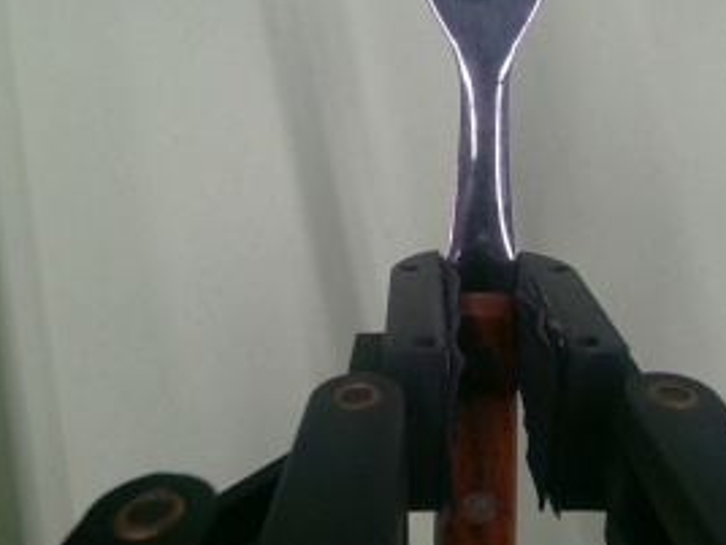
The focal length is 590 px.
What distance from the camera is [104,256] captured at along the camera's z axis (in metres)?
0.16

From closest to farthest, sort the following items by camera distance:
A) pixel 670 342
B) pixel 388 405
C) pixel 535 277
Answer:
pixel 388 405 → pixel 535 277 → pixel 670 342

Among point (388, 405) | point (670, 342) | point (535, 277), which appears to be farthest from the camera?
point (670, 342)

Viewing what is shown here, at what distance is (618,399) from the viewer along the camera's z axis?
65mm

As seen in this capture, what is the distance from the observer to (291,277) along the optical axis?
16.1cm

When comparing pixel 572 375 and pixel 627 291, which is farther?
pixel 627 291

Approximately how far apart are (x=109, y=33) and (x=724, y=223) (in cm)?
18.1

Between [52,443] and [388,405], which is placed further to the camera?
[52,443]

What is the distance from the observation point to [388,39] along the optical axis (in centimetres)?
16.7

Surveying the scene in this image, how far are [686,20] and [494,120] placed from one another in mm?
117

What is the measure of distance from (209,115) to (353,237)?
0.05 metres

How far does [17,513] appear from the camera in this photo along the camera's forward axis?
156 mm

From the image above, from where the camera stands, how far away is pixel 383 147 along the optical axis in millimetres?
164

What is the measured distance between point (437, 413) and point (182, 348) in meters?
0.10

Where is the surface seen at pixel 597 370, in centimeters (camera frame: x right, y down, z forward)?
(2.7, 1.1, 6.7)

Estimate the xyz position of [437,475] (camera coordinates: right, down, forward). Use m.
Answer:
(0.009, 0.025, 0.072)

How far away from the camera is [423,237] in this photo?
16.1 centimetres

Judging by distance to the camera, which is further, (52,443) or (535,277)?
(52,443)

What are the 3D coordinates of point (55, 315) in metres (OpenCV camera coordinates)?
(-0.079, 0.011, 0.161)

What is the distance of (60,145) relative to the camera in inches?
6.54

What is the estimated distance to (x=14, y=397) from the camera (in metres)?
0.16

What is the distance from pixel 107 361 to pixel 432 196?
0.313 ft
